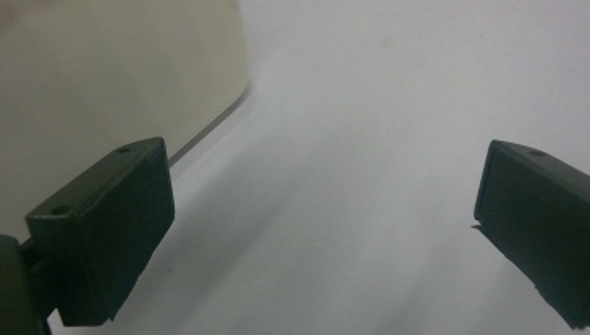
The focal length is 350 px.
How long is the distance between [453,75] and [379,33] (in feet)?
0.17

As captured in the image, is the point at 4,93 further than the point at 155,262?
No

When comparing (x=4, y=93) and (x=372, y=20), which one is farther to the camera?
(x=372, y=20)

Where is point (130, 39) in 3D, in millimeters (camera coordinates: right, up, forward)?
(-52, 40, 111)

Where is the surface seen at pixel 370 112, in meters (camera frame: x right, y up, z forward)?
(0.037, 0.027, 0.170)

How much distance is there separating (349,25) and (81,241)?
0.623 ft

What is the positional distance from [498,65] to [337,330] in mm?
154

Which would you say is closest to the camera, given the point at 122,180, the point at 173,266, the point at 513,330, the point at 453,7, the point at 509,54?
the point at 122,180

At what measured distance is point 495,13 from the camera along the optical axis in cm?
20.2

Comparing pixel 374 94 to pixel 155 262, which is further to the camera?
pixel 374 94

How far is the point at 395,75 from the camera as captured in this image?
182 mm

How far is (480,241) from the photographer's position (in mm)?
128

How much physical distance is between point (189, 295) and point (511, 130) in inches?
6.01

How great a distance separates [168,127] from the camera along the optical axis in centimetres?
14.4

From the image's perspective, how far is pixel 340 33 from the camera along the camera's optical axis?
206 mm

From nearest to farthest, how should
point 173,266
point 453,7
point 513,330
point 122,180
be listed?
point 122,180
point 513,330
point 173,266
point 453,7

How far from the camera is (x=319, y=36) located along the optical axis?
0.677 ft

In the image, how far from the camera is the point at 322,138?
16.4cm

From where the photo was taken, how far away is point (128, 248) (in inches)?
3.00

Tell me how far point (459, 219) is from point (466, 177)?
2.0cm

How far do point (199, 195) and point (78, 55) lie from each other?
71mm

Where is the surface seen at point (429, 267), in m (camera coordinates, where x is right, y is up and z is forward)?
(0.049, -0.036, 0.125)

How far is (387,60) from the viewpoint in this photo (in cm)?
18.9
